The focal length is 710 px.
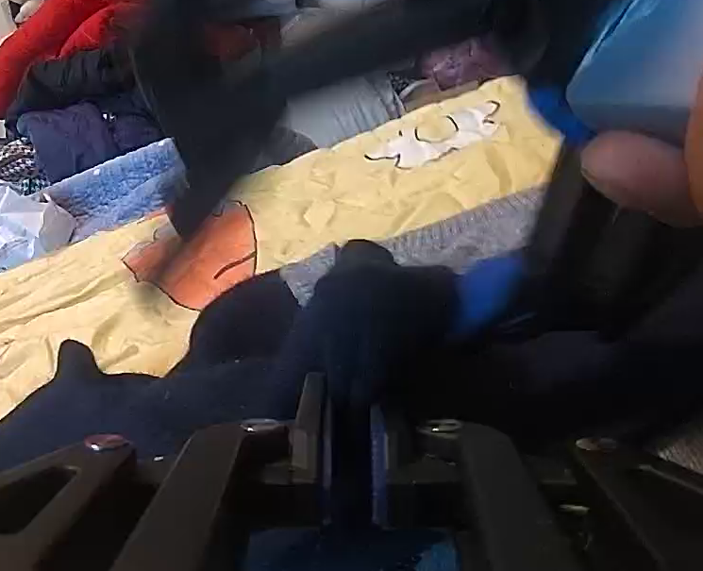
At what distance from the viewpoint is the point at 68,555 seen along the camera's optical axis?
2.75 inches

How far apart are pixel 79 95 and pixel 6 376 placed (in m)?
1.249

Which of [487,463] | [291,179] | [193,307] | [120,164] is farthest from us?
[120,164]

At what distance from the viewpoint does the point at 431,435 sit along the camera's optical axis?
10.5 centimetres

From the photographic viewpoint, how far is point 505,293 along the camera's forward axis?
0.163 m

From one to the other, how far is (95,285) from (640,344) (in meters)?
0.363

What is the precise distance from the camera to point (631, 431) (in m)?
0.170

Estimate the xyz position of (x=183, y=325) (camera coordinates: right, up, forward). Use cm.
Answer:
(-8.5, -2.1, 35.3)

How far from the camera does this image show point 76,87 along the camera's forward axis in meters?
1.431

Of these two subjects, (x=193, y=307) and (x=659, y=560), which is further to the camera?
(x=193, y=307)

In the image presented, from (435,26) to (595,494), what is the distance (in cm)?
7.8

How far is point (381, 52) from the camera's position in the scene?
0.114 metres

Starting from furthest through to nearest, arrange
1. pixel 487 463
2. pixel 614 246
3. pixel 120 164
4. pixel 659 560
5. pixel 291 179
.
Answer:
1. pixel 120 164
2. pixel 291 179
3. pixel 614 246
4. pixel 487 463
5. pixel 659 560

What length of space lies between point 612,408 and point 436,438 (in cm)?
8.8

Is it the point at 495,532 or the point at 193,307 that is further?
the point at 193,307

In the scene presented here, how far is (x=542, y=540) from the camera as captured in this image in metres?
0.071

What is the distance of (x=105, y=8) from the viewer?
1422 mm

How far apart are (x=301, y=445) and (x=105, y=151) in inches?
56.91

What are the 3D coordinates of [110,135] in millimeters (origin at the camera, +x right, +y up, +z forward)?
(-522, 318, 1442)

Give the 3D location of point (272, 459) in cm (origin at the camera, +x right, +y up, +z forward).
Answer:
(-1.2, -2.6, 10.3)

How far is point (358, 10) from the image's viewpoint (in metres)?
0.112

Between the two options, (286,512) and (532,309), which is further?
(532,309)

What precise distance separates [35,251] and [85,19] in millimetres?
968
